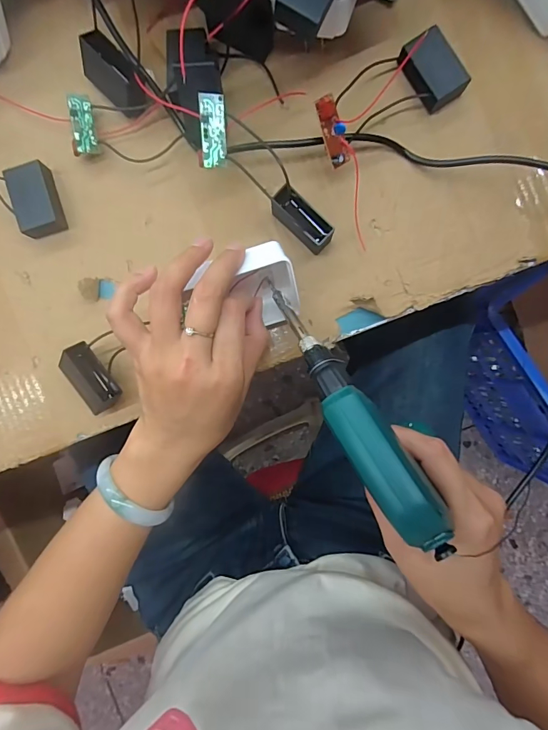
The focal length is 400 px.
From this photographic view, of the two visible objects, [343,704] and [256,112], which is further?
[256,112]

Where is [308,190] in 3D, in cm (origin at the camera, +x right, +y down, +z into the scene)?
(2.6, -13.5, 31.0)

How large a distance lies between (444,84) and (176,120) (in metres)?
0.20

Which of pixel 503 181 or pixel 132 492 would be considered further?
pixel 503 181

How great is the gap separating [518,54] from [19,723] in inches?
22.12

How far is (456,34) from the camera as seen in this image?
0.997ft

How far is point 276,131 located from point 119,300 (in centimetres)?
18.3

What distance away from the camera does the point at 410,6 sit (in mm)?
304

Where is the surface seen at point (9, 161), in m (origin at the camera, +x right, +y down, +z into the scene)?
(-0.201, -0.155, 0.305)

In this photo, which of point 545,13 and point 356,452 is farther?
point 545,13

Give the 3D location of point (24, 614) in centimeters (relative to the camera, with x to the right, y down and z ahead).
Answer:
(-16.8, 16.9, 27.0)

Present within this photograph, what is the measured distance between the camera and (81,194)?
12.32 inches

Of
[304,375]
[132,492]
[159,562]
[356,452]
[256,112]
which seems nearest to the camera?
[356,452]

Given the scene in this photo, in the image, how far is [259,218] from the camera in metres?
0.31

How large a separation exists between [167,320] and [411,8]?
305 millimetres

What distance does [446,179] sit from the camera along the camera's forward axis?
308 millimetres

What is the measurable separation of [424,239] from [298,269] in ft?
0.33

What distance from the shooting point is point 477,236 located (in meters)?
0.31

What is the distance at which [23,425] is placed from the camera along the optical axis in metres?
0.31

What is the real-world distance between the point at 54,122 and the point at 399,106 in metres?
0.27

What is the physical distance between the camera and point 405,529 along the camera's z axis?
0.20m

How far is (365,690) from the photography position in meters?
0.23

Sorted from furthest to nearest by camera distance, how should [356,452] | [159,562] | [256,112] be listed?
[159,562], [256,112], [356,452]
